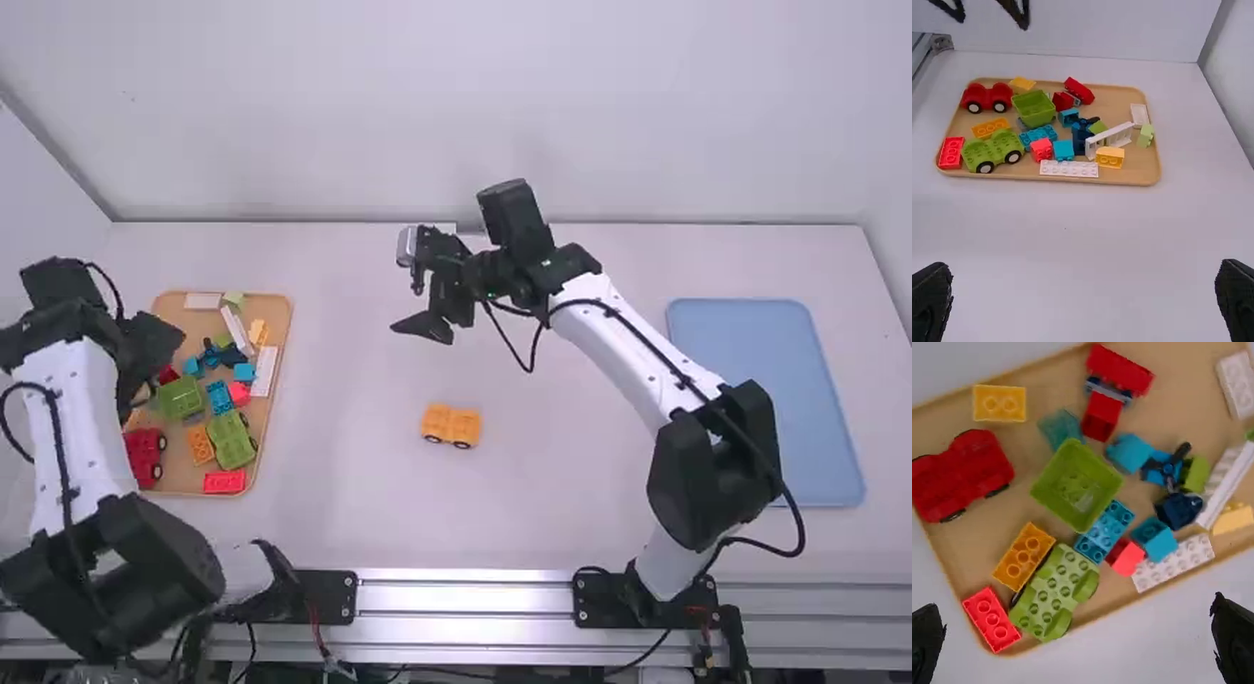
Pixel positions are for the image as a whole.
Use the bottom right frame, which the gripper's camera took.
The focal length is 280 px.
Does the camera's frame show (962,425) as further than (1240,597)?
No

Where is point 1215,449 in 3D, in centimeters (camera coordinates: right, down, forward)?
(14.6, -7.1, 31.1)

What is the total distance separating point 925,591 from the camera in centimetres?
28.1

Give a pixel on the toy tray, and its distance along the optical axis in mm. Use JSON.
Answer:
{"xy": [971, 549], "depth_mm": 283}

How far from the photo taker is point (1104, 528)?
27.7 centimetres

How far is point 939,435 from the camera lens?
0.884 ft

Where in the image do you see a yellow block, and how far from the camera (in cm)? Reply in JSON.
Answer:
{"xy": [1000, 404], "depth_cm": 25.7}

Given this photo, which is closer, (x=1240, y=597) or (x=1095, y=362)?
(x=1095, y=362)

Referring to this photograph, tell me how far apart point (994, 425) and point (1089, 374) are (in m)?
0.110

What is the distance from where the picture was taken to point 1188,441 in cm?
30.6

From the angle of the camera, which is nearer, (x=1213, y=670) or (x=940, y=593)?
(x=940, y=593)

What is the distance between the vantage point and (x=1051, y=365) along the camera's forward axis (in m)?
0.280

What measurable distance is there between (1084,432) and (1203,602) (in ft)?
0.782

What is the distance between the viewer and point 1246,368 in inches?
11.75

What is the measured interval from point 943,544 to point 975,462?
93 mm

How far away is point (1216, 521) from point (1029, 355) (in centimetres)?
25.2

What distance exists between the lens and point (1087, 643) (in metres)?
0.310

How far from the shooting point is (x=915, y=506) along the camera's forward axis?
26.6 cm

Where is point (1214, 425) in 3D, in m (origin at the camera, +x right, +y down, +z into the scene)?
(0.145, -0.097, 0.309)
